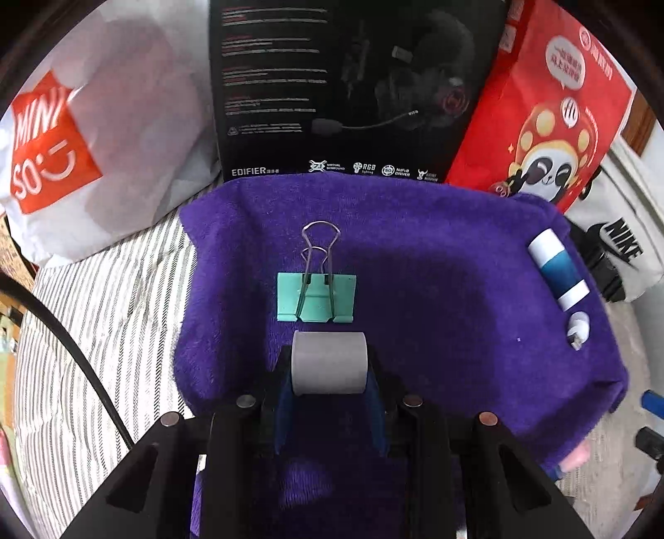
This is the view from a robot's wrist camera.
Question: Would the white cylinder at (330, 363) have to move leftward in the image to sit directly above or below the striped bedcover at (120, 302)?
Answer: Yes.

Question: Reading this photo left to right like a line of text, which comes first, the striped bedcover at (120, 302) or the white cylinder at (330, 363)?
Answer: The striped bedcover.

